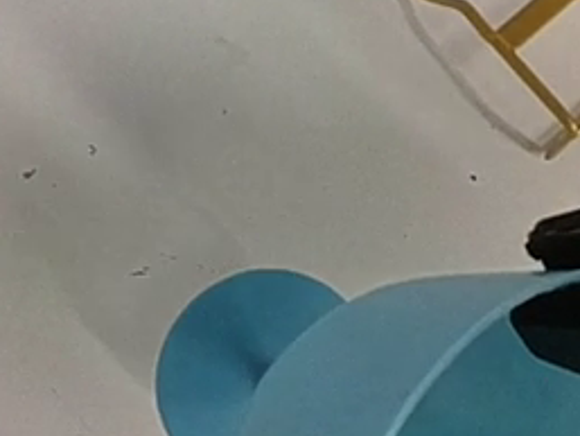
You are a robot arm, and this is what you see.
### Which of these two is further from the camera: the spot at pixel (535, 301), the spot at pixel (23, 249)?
The spot at pixel (23, 249).

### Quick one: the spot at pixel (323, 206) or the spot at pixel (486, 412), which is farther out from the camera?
The spot at pixel (323, 206).

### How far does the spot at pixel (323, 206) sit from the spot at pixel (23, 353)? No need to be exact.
Approximately 6 inches.

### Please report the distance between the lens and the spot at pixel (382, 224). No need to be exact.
Approximately 14 inches.

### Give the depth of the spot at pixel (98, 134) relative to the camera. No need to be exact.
Approximately 14 inches.

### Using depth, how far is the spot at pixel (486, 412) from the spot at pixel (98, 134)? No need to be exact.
Approximately 10 inches.

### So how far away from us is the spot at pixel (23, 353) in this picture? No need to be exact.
Approximately 14 inches.

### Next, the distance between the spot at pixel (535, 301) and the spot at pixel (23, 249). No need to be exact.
Approximately 12 inches.

